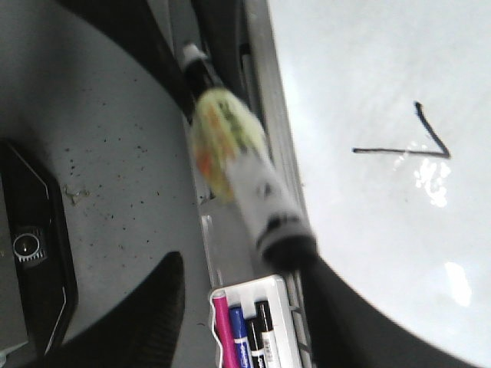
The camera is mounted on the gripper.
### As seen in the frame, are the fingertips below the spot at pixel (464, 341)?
no

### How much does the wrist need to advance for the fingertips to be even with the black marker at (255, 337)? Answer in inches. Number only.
8.7

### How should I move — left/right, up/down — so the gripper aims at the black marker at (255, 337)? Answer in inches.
0.4 right; 9.3 down

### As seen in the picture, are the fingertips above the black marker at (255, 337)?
yes

